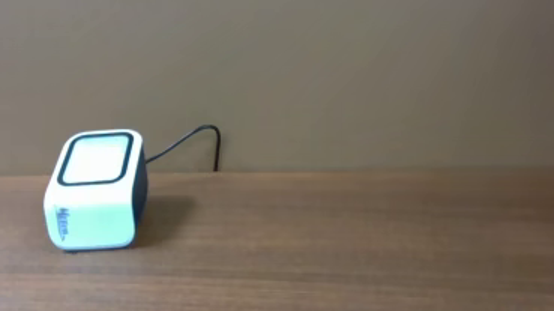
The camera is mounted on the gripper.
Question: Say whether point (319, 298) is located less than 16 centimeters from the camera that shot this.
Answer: No

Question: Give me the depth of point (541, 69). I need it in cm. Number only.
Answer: 56.3

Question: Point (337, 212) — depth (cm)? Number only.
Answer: 52.8

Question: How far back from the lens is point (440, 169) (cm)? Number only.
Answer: 61.8

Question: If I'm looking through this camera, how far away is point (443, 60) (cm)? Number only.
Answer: 56.7

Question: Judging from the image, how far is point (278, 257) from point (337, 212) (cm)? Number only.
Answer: 10.4

